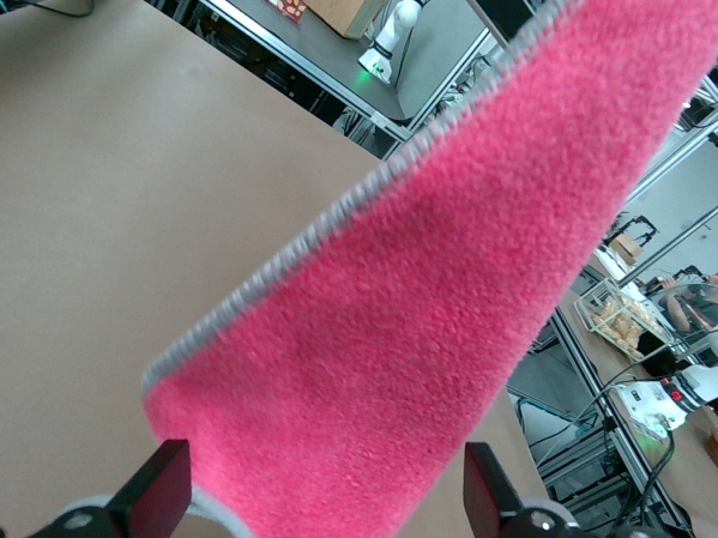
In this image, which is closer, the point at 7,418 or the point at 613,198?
the point at 613,198

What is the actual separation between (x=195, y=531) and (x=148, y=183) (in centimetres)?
55.1

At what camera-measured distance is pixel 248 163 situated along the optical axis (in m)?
1.040

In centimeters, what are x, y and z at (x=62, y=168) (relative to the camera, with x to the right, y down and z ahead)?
(-43.5, -14.8, 67.9)

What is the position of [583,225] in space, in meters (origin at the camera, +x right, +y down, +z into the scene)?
(0.076, -0.015, 0.157)

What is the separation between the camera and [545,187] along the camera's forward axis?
0.155 metres

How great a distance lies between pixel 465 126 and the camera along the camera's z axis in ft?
0.502

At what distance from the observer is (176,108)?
1.014 m

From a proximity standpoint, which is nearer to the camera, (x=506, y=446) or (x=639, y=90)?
(x=639, y=90)

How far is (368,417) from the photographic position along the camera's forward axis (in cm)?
18.1

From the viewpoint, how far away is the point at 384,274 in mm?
166

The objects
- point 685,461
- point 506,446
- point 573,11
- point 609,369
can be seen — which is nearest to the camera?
point 573,11

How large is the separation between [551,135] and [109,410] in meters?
0.500

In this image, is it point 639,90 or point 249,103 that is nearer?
point 639,90

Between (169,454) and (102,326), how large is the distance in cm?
47.5

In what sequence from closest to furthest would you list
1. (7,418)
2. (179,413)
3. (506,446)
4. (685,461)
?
1. (179,413)
2. (7,418)
3. (506,446)
4. (685,461)

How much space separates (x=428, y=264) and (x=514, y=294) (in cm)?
3.2

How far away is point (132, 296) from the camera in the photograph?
597 mm

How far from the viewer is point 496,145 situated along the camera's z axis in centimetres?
15.3

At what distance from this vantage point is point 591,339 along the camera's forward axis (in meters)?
2.042

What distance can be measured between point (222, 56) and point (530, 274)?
4.850ft

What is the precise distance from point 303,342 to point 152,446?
39.7cm

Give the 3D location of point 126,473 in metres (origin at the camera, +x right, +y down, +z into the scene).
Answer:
(-0.227, 0.200, 0.447)
